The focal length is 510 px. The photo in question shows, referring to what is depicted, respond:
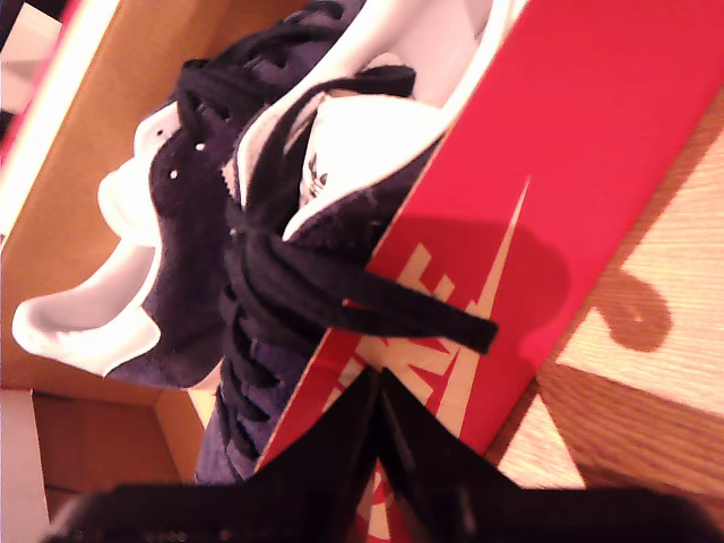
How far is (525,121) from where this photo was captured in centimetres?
12.0

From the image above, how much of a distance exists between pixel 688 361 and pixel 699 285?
0.022 metres

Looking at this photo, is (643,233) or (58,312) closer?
(643,233)

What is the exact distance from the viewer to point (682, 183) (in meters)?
0.156

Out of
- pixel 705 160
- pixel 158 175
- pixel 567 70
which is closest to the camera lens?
pixel 567 70

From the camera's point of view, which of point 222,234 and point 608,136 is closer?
point 608,136

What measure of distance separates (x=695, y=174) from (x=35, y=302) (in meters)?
0.268

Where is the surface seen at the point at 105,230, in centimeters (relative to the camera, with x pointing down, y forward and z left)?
(-2.1, 26.6, 13.5)

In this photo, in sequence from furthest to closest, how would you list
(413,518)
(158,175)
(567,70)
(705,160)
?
(158,175) > (705,160) > (567,70) > (413,518)

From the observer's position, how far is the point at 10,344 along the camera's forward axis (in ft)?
0.895

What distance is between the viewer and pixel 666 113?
14.5cm

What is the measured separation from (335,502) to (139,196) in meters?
0.187

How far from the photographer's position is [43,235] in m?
0.255

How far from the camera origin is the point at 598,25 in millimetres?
119

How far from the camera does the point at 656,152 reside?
15.1 cm

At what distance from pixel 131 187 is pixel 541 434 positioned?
190 mm

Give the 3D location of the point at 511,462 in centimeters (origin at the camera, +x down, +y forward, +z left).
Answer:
(6.3, 17.0, -4.7)

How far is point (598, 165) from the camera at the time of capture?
14.0cm

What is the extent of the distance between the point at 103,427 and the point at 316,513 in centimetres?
28.4

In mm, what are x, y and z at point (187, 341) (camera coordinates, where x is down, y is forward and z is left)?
(33, 247, 87)

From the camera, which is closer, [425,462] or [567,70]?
[425,462]

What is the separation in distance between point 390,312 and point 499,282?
1.63 inches

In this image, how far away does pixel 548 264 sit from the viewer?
0.148 meters
